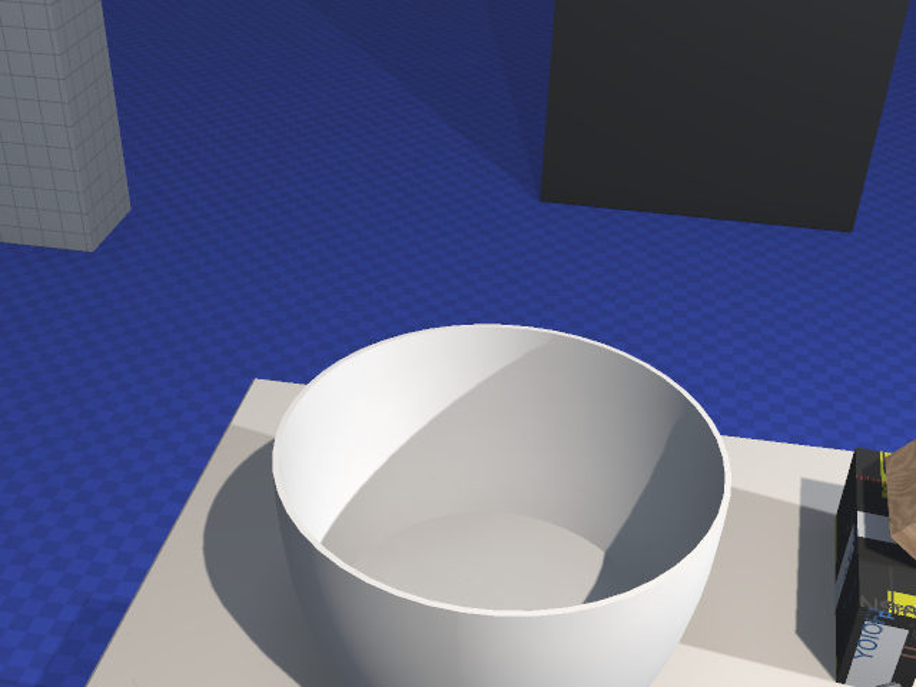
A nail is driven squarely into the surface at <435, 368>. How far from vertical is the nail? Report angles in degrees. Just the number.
87
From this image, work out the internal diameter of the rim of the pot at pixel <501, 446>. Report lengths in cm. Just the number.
18
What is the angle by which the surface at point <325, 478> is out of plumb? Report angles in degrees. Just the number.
9
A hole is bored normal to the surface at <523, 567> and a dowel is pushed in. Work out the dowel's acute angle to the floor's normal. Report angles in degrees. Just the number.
0
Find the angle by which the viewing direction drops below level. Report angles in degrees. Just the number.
33
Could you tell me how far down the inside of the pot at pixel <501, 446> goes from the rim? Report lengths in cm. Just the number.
10
